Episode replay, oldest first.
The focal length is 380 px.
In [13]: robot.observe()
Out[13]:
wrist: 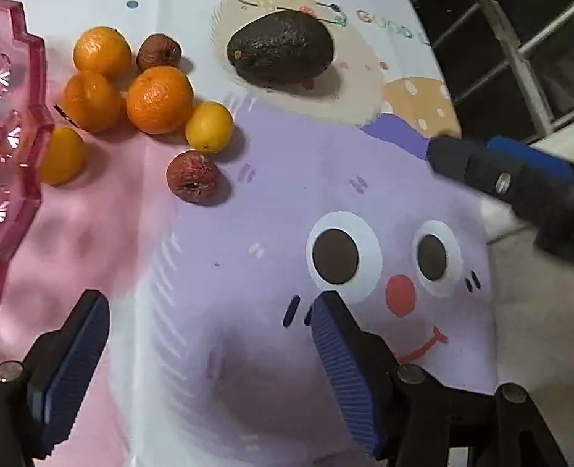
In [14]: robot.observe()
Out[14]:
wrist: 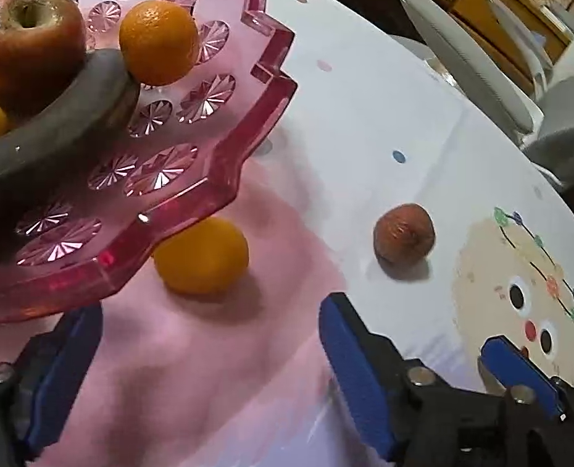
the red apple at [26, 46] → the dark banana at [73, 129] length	5 cm
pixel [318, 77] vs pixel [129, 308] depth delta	12 cm
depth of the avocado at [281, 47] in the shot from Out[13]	25 cm
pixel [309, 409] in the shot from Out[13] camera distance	24 cm
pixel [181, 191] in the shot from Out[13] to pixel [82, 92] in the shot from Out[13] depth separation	4 cm
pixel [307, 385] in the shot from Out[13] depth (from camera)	24 cm
